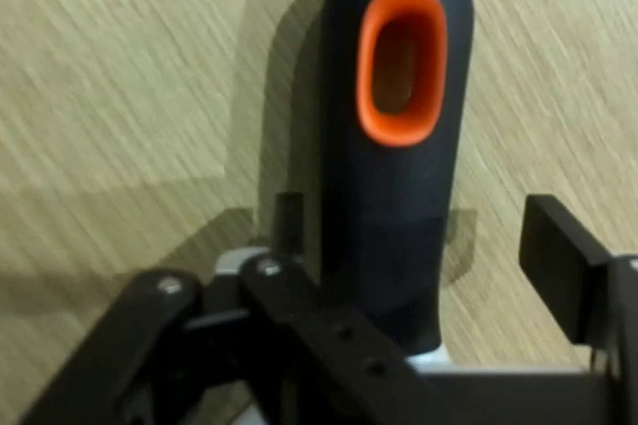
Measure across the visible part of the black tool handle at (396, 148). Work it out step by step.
Physical span ≈ 3.6 cm
Edge pixels: (320, 141), (456, 155)
Apparent span = √((456 − 320)² + (155 − 141)²) = 137 px
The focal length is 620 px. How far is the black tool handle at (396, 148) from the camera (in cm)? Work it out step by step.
Depth = focal length × physical span ÷ apparent span = 620 × 3.6 ÷ 137 = 16.3 cm
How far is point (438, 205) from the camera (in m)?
0.166
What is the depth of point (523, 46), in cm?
17.7
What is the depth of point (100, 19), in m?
0.170
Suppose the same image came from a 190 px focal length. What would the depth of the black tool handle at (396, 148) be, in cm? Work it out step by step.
Depth = focal length × physical span ÷ apparent span = 190 × 3.6 ÷ 137 = 5.0 cm
